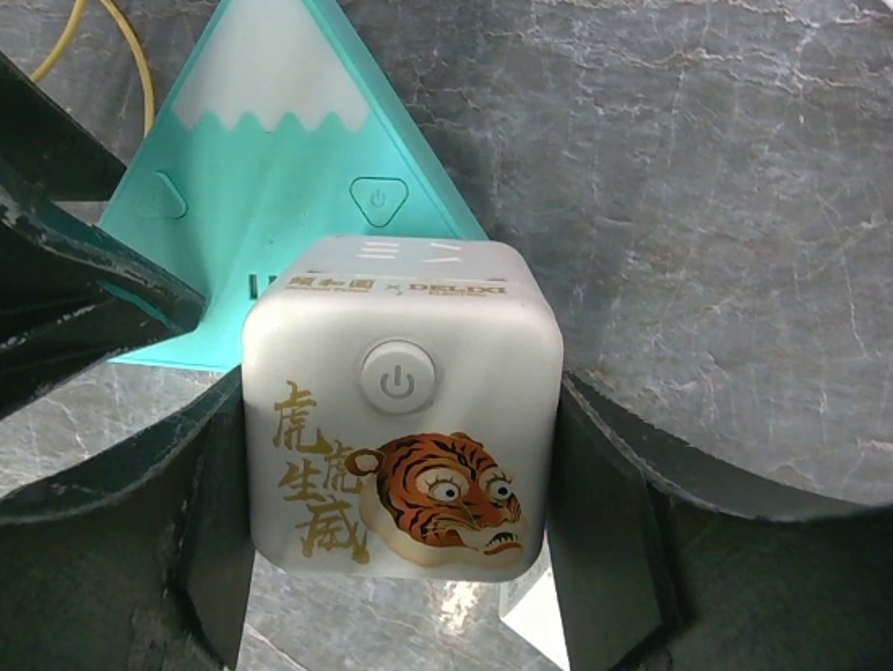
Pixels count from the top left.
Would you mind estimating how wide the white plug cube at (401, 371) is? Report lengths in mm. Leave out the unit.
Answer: 54
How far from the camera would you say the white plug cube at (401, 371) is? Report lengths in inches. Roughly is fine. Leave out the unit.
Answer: 4
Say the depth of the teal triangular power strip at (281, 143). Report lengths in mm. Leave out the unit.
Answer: 172
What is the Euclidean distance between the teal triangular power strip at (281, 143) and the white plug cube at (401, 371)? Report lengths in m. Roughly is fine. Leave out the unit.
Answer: 0.09
